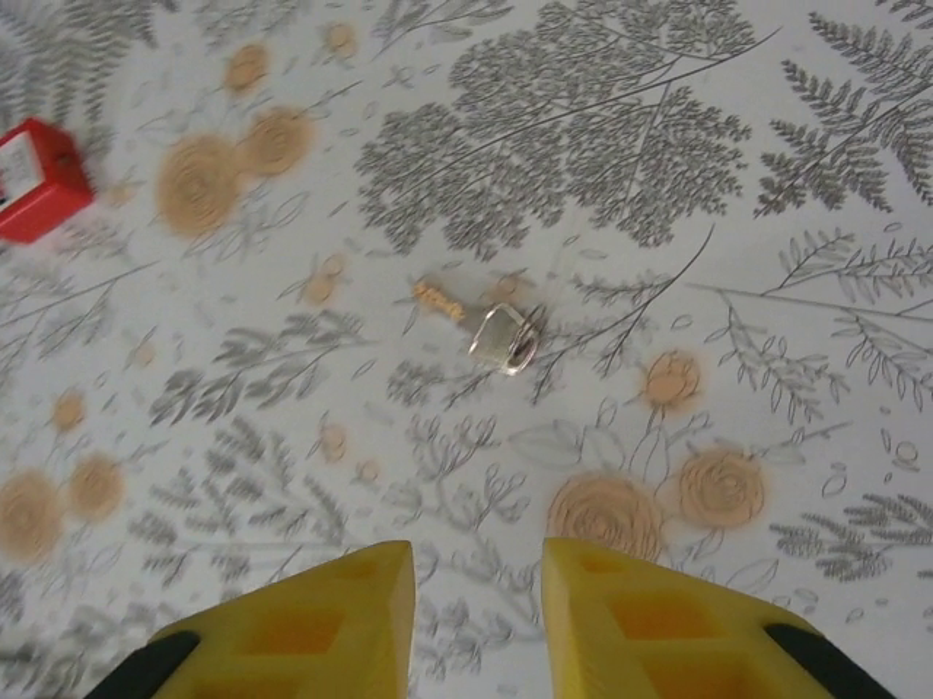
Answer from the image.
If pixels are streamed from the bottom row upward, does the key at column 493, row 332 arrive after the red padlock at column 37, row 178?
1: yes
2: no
2: no
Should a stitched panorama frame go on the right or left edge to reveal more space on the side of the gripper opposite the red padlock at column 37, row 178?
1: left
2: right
2: right
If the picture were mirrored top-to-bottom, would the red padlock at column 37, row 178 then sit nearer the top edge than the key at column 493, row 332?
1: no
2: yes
1: no
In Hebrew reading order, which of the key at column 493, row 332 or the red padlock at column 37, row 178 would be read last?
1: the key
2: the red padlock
2: the red padlock
